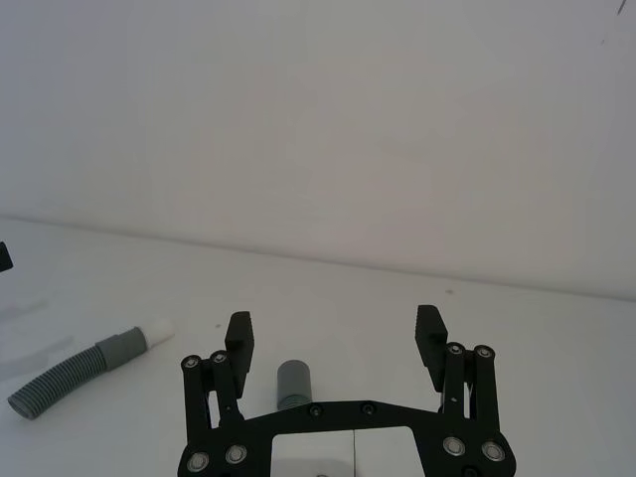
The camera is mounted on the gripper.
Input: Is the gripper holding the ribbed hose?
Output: No, it lies off to the left.
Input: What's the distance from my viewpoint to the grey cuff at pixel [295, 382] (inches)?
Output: 12.0
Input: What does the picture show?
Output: A black two-fingered gripper is over a white surface with a ribbed hose on the left and a short grey cylindrical piece near the middle.
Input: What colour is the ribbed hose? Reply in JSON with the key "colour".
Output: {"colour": "grey"}
